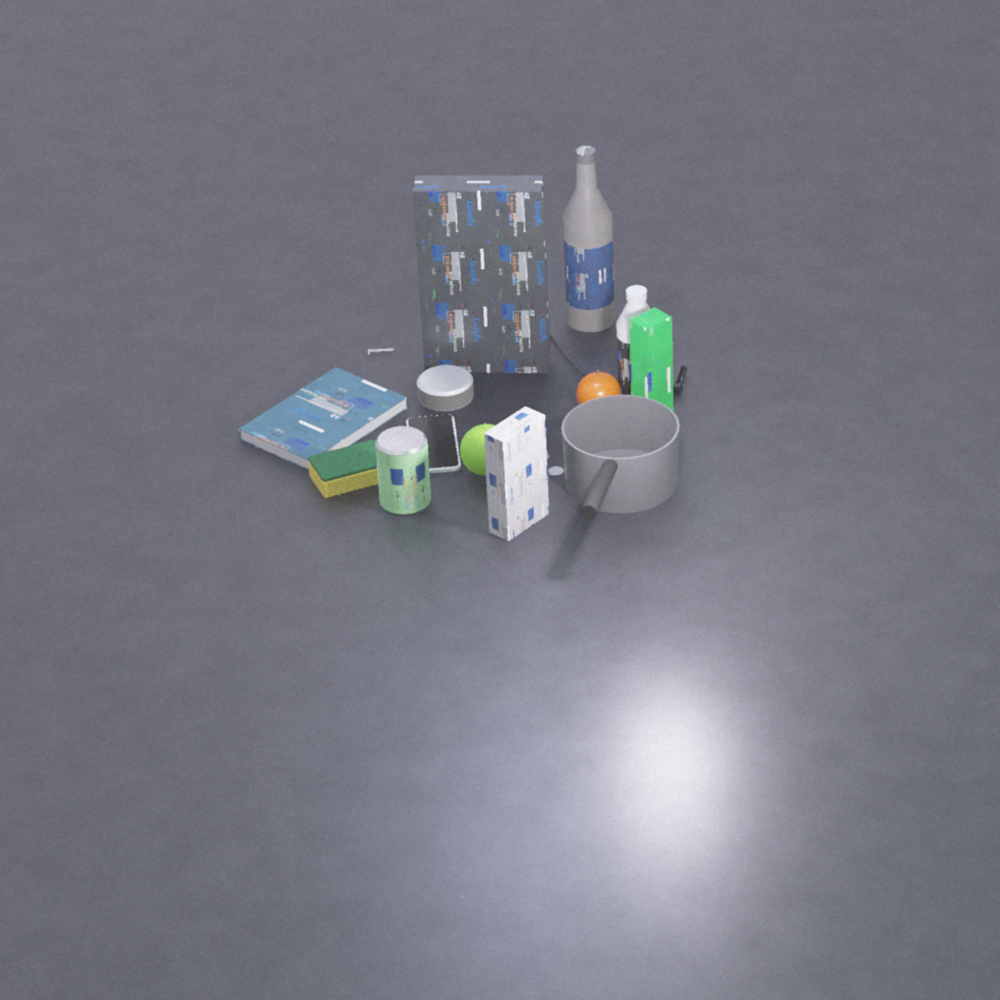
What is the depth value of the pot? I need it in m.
4.64

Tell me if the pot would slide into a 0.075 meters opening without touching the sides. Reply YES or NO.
NO

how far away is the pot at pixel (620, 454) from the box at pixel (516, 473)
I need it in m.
0.26

